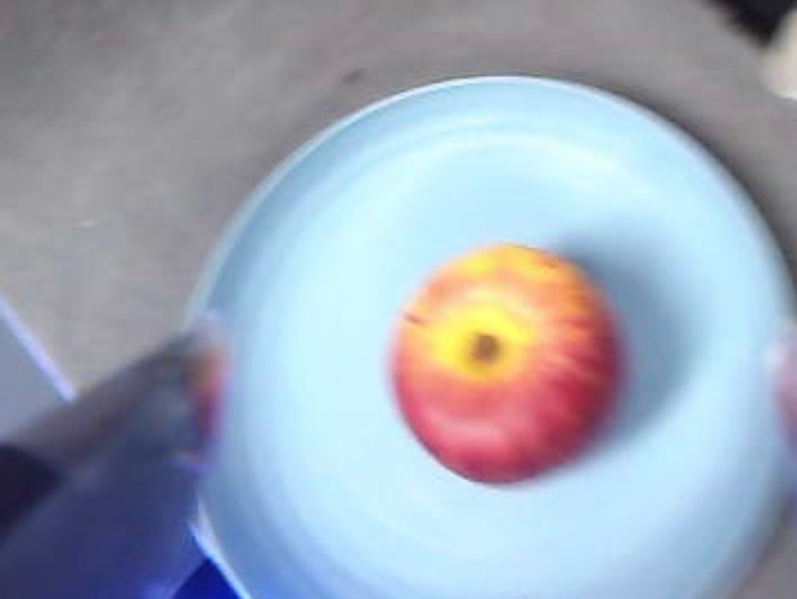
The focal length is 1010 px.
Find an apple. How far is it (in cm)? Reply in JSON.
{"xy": [503, 354], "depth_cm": 28.2}
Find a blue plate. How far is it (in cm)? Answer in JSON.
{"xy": [363, 550], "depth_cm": 33.1}
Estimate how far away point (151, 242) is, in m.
0.38
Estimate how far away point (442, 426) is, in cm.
28.1
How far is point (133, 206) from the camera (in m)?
0.39
